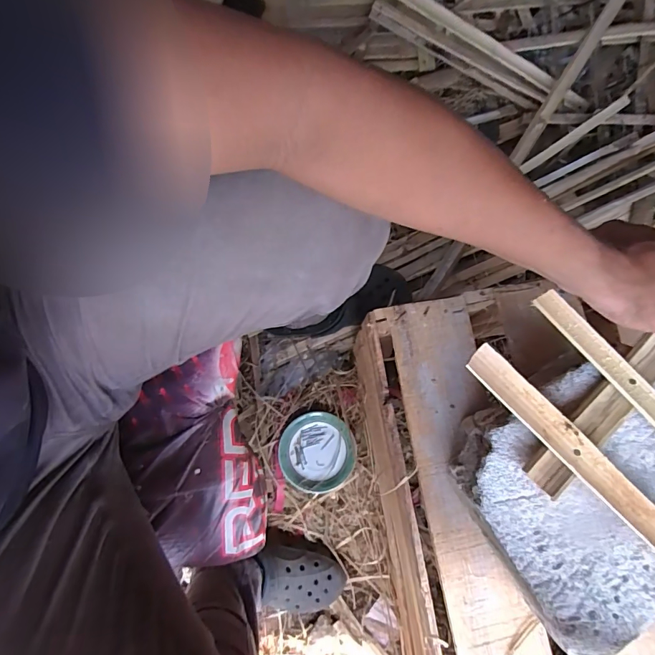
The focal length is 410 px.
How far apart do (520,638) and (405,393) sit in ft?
0.845

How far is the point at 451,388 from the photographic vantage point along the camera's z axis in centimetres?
43.8

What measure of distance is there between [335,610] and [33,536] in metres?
0.551

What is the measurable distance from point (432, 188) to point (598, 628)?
355 millimetres

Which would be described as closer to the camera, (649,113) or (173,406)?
(173,406)

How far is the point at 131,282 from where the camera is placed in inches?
11.73

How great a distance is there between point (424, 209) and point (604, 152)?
29.54 inches

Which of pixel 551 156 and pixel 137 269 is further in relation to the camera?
pixel 551 156

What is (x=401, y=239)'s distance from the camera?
81.1 centimetres

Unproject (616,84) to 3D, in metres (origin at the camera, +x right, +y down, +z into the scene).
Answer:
(0.631, -0.531, 0.887)

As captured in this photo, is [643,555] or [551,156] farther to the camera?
[551,156]

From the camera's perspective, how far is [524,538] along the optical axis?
12.91 inches

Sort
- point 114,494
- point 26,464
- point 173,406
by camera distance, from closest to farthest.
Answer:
point 26,464
point 114,494
point 173,406

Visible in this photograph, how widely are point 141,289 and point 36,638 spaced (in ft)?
0.882

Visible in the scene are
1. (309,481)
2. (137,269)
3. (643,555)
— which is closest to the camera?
(137,269)

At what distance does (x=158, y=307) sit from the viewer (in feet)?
1.042

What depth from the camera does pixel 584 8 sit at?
0.856 m

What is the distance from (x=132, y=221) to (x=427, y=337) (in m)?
0.311

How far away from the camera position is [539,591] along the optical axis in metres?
0.323

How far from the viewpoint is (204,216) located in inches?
10.12

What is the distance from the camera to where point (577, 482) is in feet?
1.080

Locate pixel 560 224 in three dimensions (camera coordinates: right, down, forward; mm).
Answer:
(156, -69, 271)

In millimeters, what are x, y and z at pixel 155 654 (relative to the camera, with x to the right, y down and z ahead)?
(-131, 249, 309)
